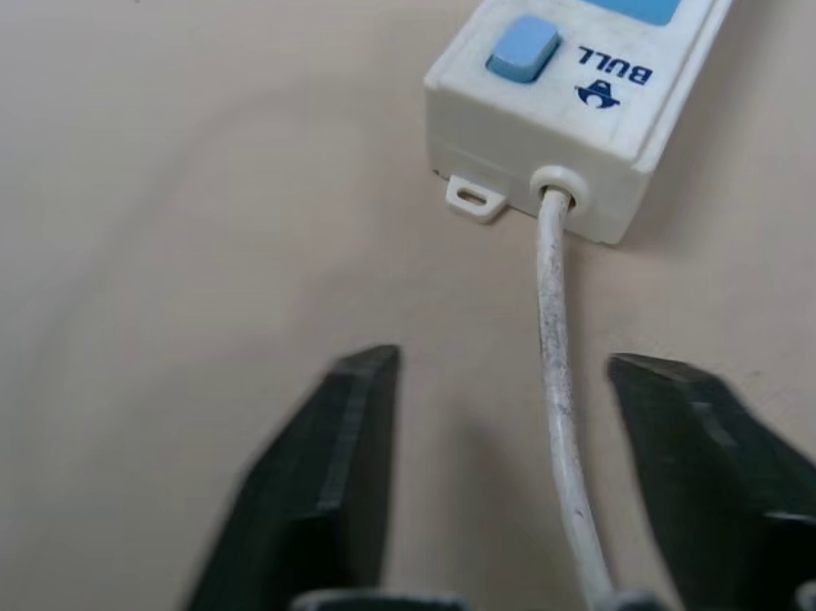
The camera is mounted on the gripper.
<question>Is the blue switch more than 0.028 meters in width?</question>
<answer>no</answer>
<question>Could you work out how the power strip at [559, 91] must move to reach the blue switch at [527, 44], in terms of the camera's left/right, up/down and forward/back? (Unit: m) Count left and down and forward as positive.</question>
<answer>(0.008, -0.013, 0.001)</answer>
